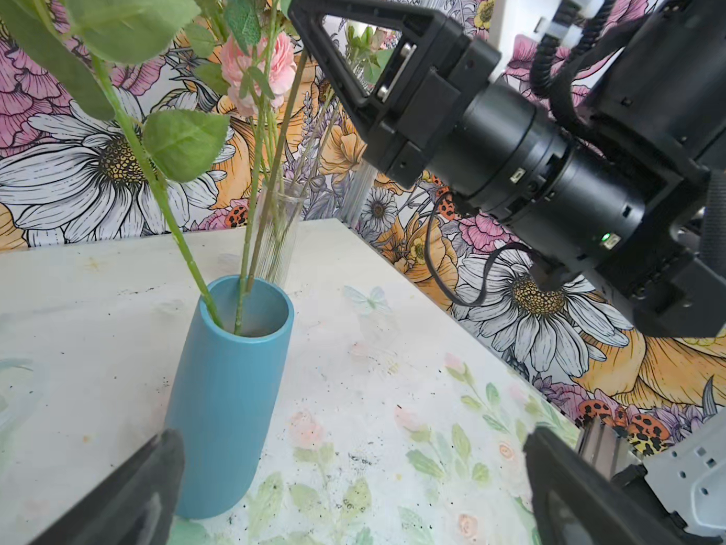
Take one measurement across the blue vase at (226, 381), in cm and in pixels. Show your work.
True size ~ 20.6 cm
Edges: (192, 518), (249, 293)
Size in the image = sqrt((249 - 192)**2 + (518 - 293)**2) = 232 px
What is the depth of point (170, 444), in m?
0.09
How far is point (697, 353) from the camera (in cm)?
59.9
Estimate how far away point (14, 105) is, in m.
0.44
